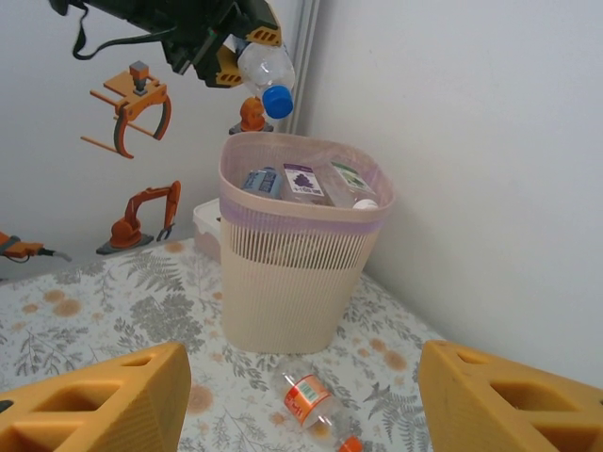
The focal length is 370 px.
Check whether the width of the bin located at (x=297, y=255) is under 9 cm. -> no
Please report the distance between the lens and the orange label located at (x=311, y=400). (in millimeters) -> Depth: 497 mm.
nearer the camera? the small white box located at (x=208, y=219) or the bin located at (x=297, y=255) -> The closer one is the bin.
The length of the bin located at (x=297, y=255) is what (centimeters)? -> About 37 cm, I think.
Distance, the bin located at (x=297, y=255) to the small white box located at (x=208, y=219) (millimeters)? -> I get 345 mm.
